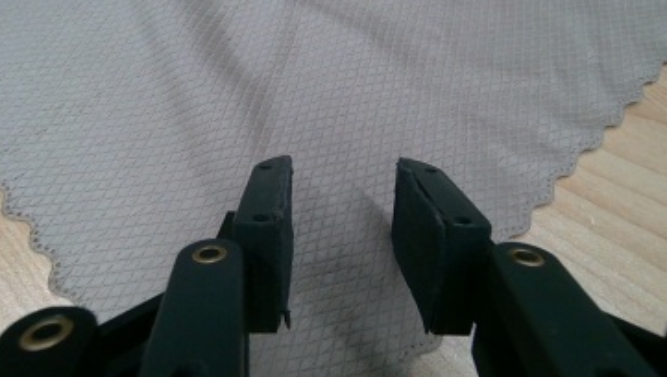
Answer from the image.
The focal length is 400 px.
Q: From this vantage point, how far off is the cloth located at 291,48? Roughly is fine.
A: The cloth located at 291,48 sits 14 centimeters from the camera.
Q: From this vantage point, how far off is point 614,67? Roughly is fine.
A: Point 614,67 sits 14 centimeters from the camera.
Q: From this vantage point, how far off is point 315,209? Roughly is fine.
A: Point 315,209 sits 11 centimeters from the camera.
